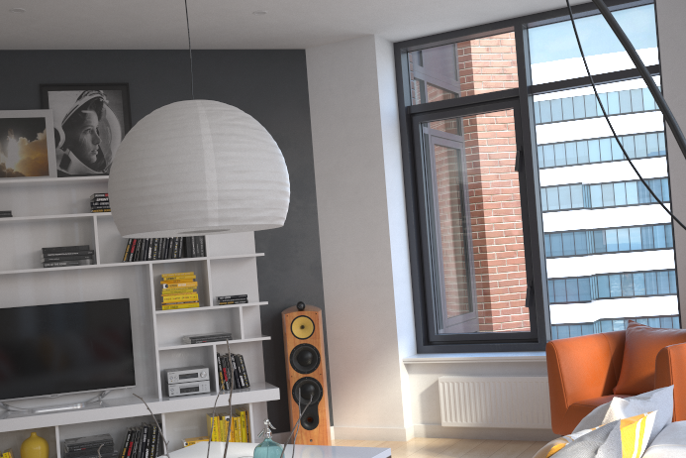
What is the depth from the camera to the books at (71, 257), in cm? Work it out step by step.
Opposite edges: (42, 258), (94, 254)
Actual size across the view ≈ 36.3 cm
Size in pixels = sqrt((94 - 42)^2 + (258 - 254)^2) = 52 px
Focal length ≈ 880 px
Depth = focal length * actual size / size in pixels = 880 * 36.3 / 52 = 614.3 cm
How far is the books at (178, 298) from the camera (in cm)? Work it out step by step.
Opposite edges: (161, 299), (198, 297)
Actual size across the view ≈ 26.4 cm
Size in pixels = sqrt((198 - 161)^2 + (299 - 297)^2) = 37 px
Depth = focal length * actual size / size in pixels = 880 * 26.4 / 37 = 627.9 cm
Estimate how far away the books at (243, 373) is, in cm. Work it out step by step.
Opposite edges: (237, 354), (247, 388)
Actual size across the view ≈ 25.4 cm
Size in pixels = sqrt((247 - 237)^2 + (388 - 354)^2) = 35 px
Depth = focal length * actual size / size in pixels = 880 * 25.4 / 35 = 638.6 cm
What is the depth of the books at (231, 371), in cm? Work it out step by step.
Opposite edges: (228, 353), (233, 389)
Actual size across the view ≈ 26.2 cm
Size in pixels = sqrt((233 - 228)^2 + (389 - 353)^2) = 36 px
Depth = focal length * actual size / size in pixels = 880 * 26.2 / 36 = 640.4 cm
